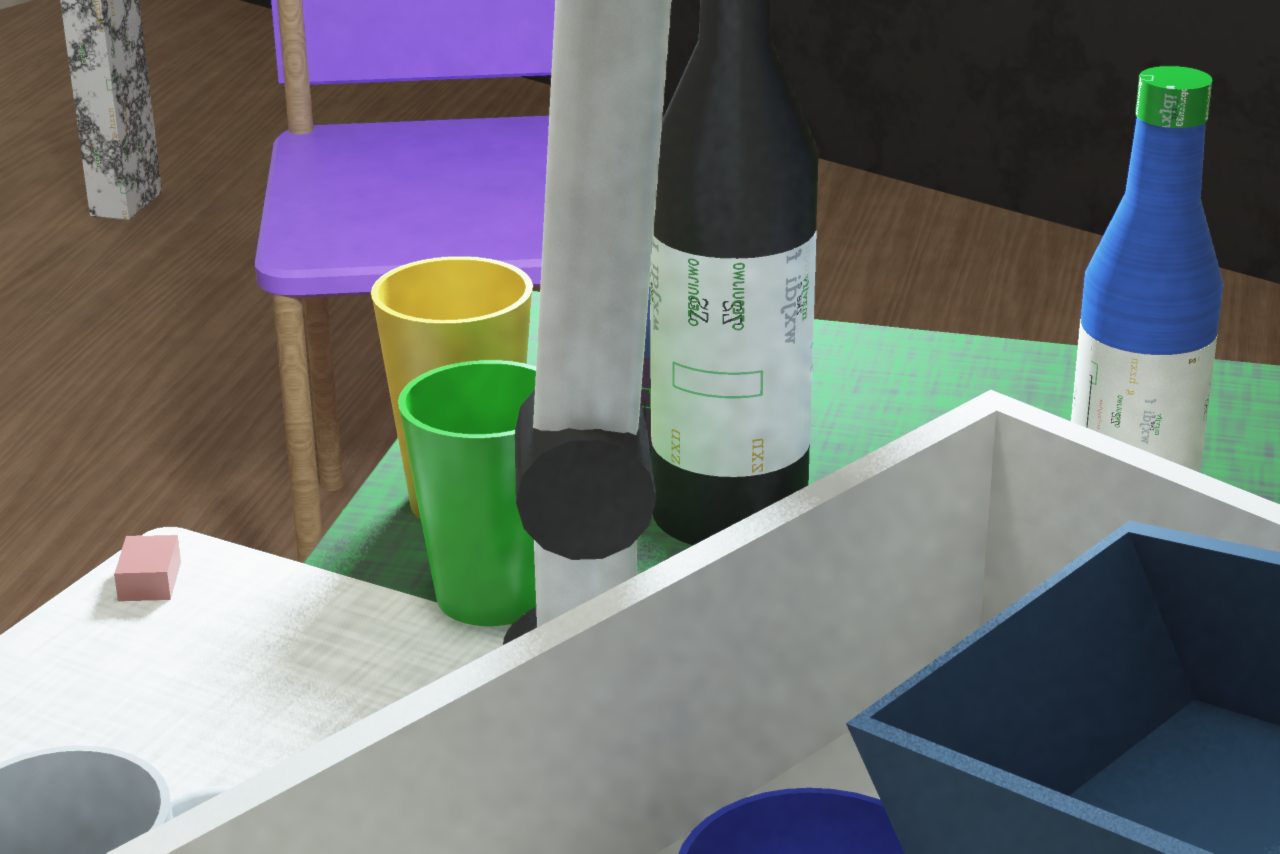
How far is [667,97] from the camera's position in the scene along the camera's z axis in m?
3.81

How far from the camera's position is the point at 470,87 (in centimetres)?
397.9

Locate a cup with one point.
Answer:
(471,487)

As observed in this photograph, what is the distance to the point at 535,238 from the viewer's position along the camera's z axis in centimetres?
217.9

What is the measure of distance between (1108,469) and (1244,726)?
5.69 inches

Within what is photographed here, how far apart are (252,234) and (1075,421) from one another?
2.53 metres

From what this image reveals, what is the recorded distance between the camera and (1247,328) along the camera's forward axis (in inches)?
119.90

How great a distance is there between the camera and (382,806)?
71.1cm

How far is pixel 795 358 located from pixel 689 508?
0.09 m

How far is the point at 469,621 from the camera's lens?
97.5cm

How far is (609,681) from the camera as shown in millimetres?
774

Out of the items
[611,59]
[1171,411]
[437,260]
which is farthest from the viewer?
[437,260]

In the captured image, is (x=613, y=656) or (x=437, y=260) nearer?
(x=613, y=656)

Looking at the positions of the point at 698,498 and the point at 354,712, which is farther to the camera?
the point at 698,498

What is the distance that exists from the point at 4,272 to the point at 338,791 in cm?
272.6

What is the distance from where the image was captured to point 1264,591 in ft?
2.32

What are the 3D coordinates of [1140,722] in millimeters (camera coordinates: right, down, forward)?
(176, 104, 769)

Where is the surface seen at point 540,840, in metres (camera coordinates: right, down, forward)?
(-0.035, 0.147, 0.776)
